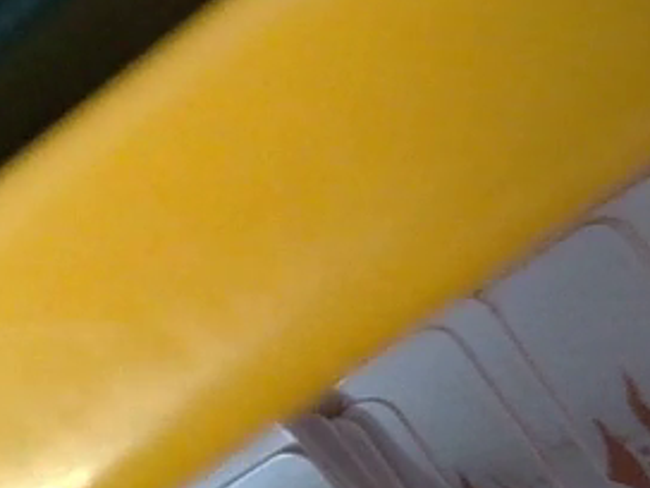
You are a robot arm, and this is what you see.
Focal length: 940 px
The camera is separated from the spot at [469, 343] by 0.090 m.
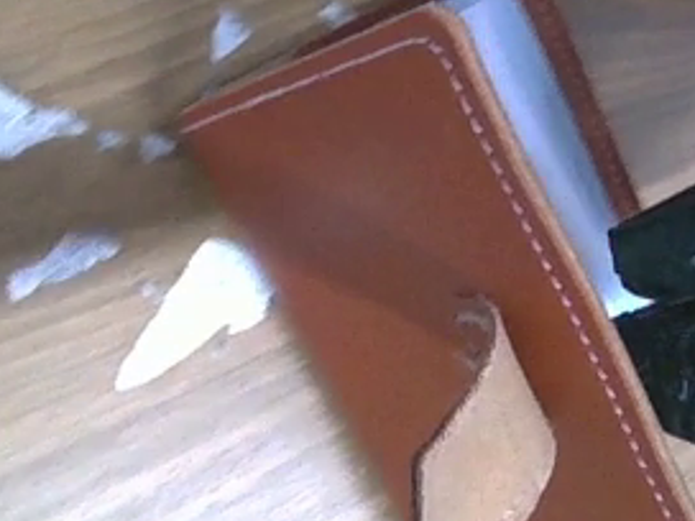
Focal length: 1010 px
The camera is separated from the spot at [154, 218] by 0.183 m.
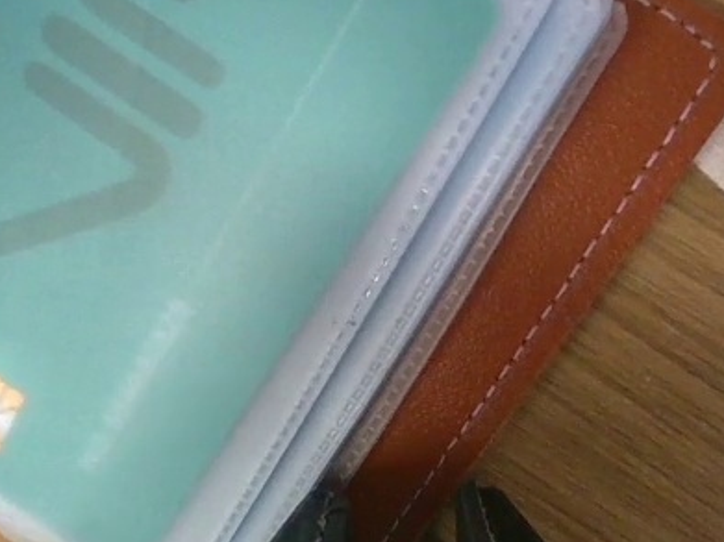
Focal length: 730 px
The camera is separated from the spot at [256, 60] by 0.079 m.
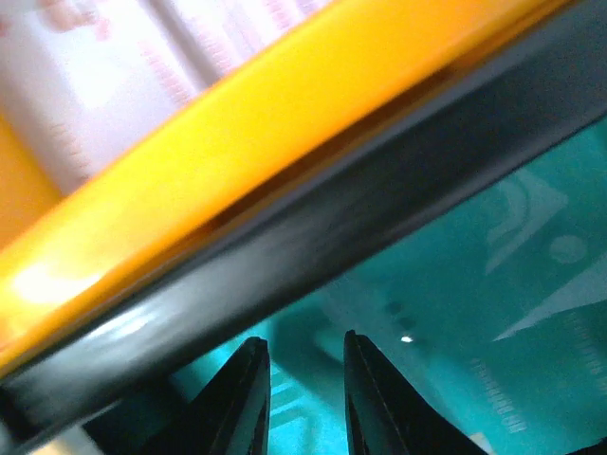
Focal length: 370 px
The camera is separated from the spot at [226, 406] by 0.061 m.
